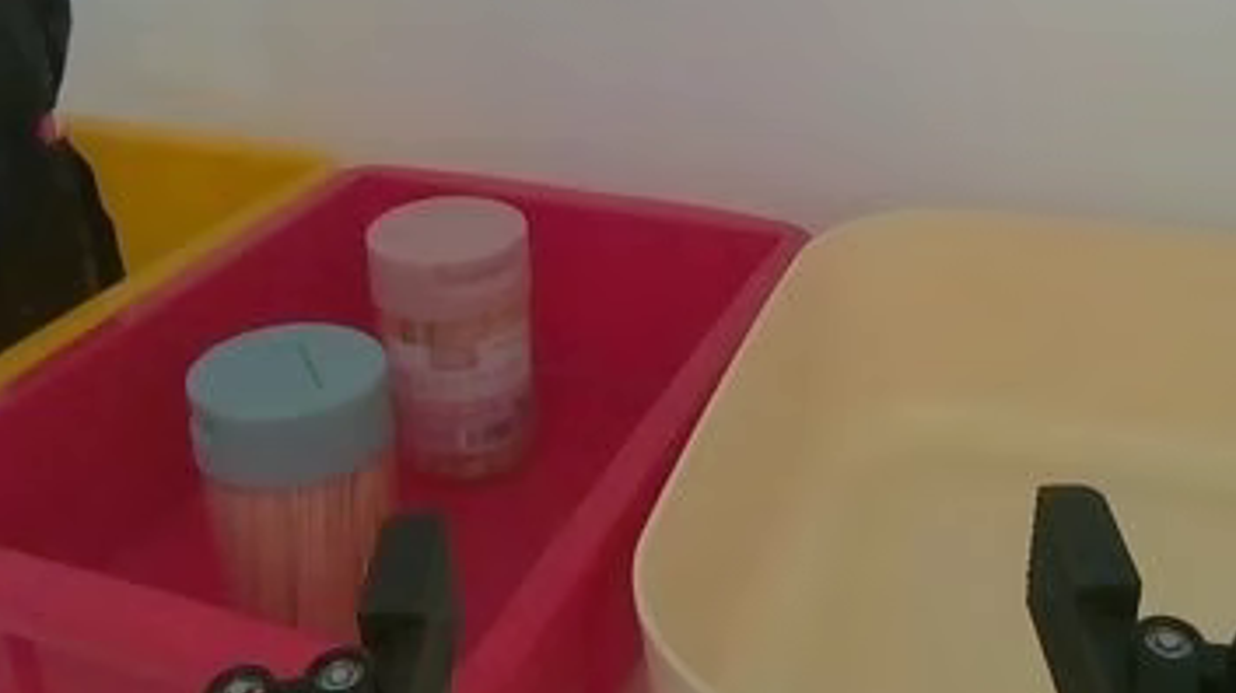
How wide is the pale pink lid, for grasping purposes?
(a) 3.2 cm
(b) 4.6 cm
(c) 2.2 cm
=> (b) 4.6 cm
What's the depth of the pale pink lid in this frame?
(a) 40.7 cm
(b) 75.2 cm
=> (a) 40.7 cm
